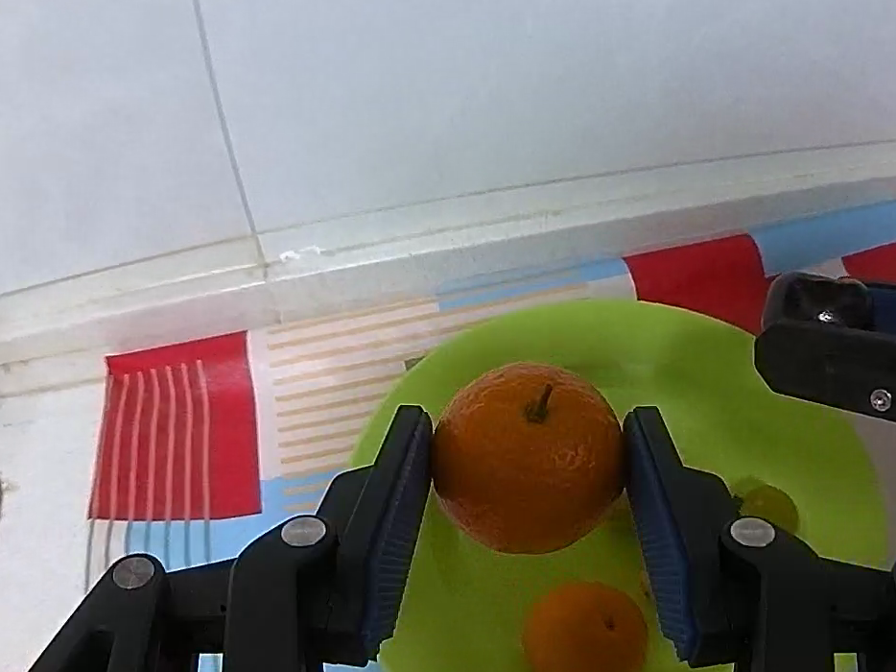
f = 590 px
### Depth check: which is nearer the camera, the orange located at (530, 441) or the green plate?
the orange

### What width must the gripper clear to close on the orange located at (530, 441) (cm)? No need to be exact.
4 centimetres

